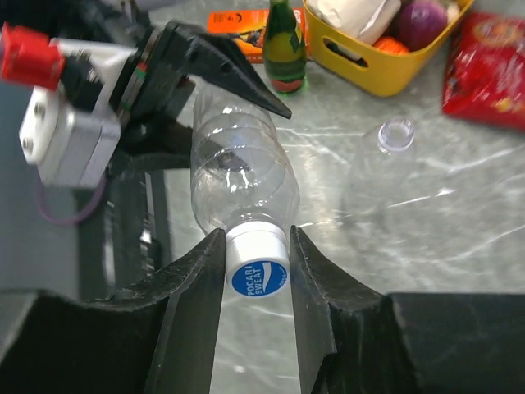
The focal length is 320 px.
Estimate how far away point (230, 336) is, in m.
0.45
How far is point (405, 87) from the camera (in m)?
0.54
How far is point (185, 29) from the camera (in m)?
0.17
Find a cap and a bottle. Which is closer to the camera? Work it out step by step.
Cap: pixel (257, 262), depth ≈ 13.0 cm
Bottle: pixel (244, 188), depth ≈ 16.3 cm
Compare the depths: 13.0 < 16.3
Answer: cap
